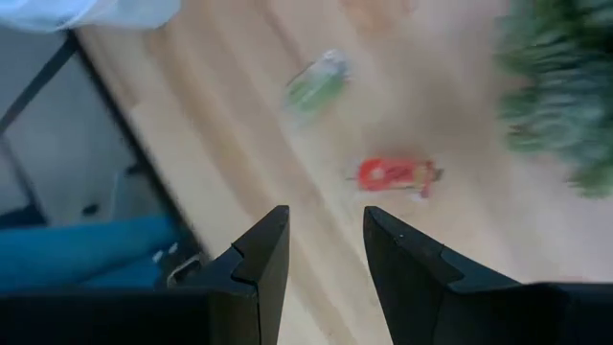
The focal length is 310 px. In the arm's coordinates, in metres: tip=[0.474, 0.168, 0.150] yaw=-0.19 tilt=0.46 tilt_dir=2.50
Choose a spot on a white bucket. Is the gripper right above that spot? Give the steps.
White bucket: pixel (31, 14)
Where the gripper would land: (394, 167)
Error right in the image: about -0.211 m
Error up in the image: about 0.101 m
Image right, in the arm's axes = (cos(yaw), sin(yaw)) = (cos(-0.19), sin(-0.19)) = (0.982, -0.189)
Image up, in the arm's axes = (-sin(yaw), cos(yaw)) = (0.189, 0.982)
Move = error right * image right + error up * image up = -0.211 * (0.982, -0.189) + 0.101 * (0.189, 0.982) = (-0.188, 0.139) m
New position = tip + move = (0.474, 0.168) + (-0.188, 0.139) = (0.286, 0.307) m
Length of the move = sqrt((-0.188)^2 + 0.139^2) = 0.234 m
Lined up (within 0.02 m)? 0.234 >= 0.02, so no
